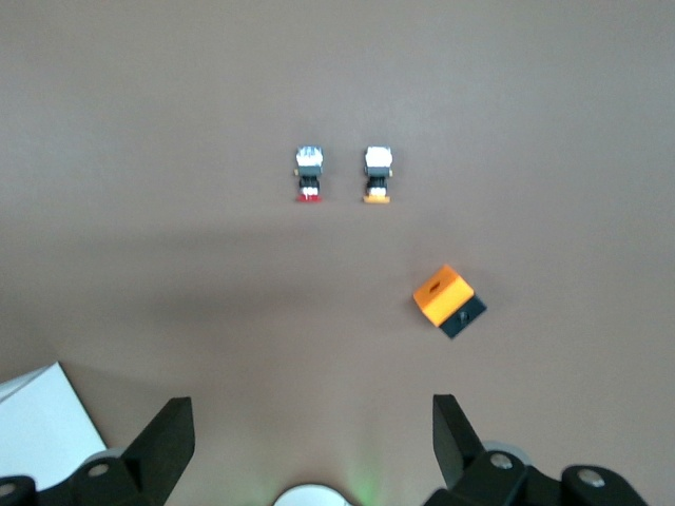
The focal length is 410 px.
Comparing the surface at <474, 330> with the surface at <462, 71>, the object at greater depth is the surface at <474, 330>.
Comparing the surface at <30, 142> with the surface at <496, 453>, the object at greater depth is the surface at <30, 142>.
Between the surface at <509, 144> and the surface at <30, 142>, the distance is 0.701 m.
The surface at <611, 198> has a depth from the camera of 0.615 m.
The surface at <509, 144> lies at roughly 0.596 m from the camera.
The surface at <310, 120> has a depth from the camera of 0.587 m.
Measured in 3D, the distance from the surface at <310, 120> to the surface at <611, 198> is 0.468 m.
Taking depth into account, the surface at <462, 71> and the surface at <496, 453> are 0.573 m apart.
